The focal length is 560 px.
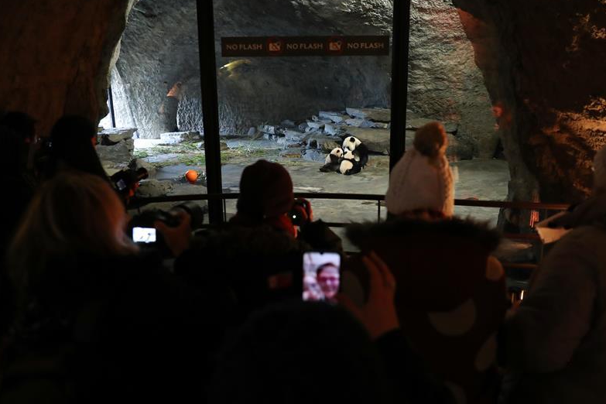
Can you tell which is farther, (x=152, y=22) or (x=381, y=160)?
(x=152, y=22)

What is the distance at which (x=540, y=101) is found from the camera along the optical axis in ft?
16.9

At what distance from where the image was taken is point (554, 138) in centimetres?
511

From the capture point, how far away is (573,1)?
446cm

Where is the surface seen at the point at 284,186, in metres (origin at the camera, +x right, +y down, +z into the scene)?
(-0.07, -0.06, 2.15)

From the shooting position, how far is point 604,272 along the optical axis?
4.40 ft

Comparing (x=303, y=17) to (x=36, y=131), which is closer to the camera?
(x=36, y=131)

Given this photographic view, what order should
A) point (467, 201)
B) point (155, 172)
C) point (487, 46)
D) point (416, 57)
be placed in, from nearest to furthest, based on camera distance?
point (467, 201) < point (487, 46) < point (155, 172) < point (416, 57)

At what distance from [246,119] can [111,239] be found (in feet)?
38.0

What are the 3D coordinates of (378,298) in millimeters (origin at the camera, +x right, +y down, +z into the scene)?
(153, 195, 1118)

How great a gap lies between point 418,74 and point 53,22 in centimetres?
945

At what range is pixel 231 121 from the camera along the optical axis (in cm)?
1275

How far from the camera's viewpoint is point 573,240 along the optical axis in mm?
1392

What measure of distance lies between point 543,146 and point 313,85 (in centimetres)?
807

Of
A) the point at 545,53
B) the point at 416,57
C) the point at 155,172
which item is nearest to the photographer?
the point at 545,53

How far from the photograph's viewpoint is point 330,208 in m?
8.45

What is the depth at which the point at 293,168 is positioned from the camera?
10.5 metres

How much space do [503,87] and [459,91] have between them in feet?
24.2

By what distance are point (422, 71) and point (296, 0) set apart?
3594 millimetres

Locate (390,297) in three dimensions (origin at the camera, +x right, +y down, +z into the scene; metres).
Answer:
(0.18, 0.20, 1.13)

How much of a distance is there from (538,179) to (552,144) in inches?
21.9

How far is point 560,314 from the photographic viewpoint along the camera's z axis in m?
1.36

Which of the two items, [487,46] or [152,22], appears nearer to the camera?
[487,46]
